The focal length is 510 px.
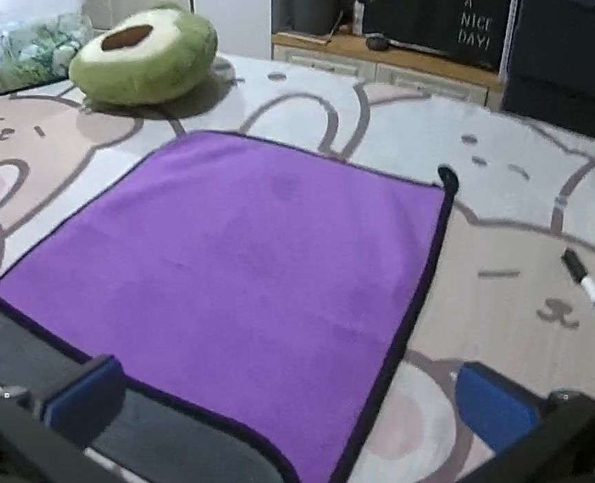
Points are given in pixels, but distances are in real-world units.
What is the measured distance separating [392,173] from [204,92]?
0.893 ft

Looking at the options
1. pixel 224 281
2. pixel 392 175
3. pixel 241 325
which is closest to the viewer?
pixel 241 325

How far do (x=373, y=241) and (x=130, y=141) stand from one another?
294 millimetres

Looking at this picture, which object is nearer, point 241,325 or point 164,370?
point 164,370

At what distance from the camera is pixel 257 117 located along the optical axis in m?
0.570

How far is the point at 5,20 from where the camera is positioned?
616 mm

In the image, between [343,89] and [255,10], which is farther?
[255,10]

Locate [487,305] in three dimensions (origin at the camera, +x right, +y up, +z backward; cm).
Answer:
(14.2, -4.7, -36.4)

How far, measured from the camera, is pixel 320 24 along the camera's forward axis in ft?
7.310

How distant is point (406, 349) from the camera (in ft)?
1.095

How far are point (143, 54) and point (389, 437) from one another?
463 millimetres

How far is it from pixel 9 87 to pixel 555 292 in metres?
0.728

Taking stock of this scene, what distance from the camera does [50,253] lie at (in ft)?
1.277

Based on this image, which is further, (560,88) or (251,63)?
(560,88)

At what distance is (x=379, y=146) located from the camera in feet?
1.739

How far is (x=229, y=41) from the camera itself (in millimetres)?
2375

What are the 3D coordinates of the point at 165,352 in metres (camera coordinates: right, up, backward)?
(-0.086, -0.072, -0.325)

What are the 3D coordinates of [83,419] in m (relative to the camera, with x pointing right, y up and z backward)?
(-0.048, -0.040, -0.104)

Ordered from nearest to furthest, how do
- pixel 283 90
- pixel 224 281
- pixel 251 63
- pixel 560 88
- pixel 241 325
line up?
pixel 241 325 < pixel 224 281 < pixel 283 90 < pixel 251 63 < pixel 560 88

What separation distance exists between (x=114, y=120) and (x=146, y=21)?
0.134 m

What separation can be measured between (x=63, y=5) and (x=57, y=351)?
583 mm

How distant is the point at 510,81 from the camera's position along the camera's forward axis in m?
1.134

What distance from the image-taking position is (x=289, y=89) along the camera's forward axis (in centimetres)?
62.9
